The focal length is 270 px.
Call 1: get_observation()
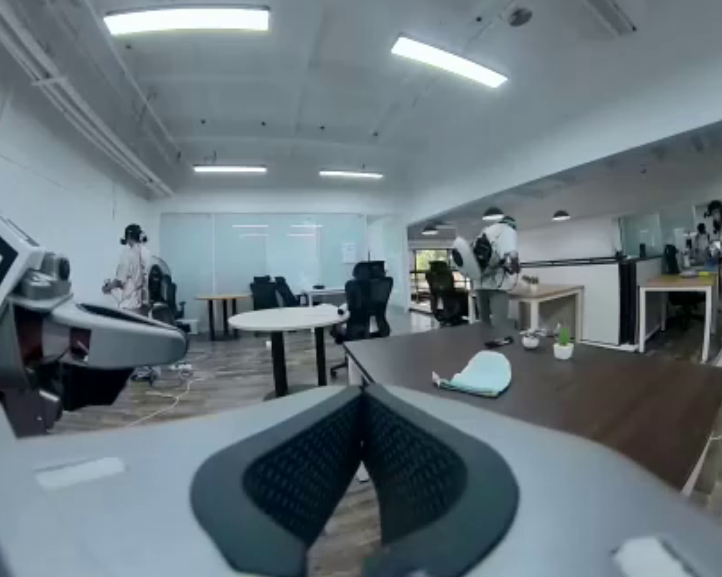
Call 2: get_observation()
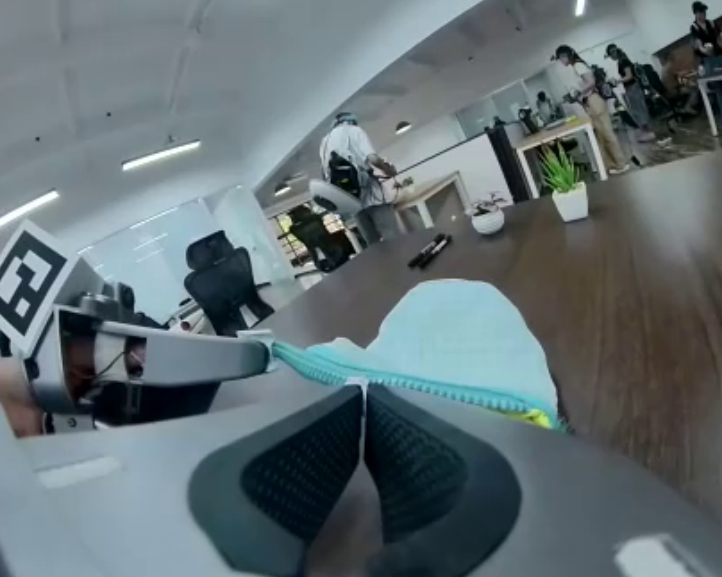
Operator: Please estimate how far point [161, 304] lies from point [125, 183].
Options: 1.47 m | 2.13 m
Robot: 2.13 m
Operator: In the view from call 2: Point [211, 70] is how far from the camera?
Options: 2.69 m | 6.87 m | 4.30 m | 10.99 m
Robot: 2.69 m
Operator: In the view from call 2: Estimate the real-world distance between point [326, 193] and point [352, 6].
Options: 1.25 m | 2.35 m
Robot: 2.35 m
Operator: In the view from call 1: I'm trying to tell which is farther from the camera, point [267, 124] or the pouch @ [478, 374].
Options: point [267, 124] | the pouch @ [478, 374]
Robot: point [267, 124]
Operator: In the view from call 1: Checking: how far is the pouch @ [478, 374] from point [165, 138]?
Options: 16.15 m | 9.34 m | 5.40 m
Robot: 5.40 m
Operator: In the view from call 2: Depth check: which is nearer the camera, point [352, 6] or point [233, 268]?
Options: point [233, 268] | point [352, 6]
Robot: point [233, 268]
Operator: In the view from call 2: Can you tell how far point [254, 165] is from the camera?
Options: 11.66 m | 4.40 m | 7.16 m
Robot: 4.40 m
